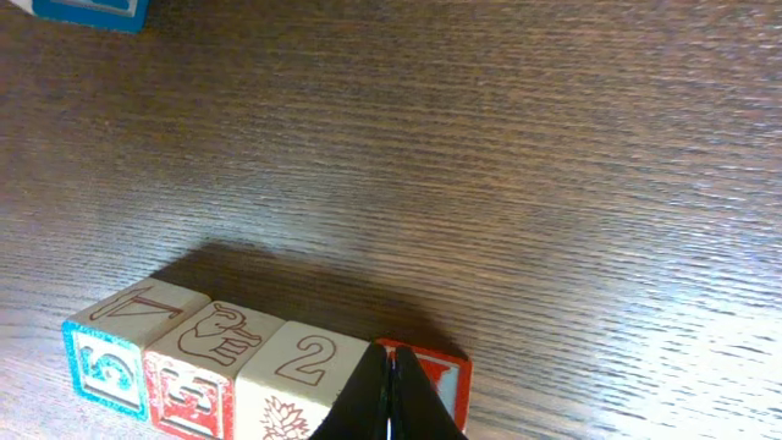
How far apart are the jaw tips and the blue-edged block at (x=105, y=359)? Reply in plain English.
Distance is 8.7cm.
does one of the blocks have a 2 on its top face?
yes, it does
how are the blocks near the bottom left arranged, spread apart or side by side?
side by side in a row
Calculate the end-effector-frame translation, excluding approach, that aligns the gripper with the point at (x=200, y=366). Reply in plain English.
It needs 5.0cm to the left and 1.0cm down.
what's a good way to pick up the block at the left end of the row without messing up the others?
grip it gently by its two free opposite faces and lift it straight up so it doesn't drag its neighbour.
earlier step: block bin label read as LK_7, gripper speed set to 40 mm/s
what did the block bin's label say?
the block bin's label said LK_7.
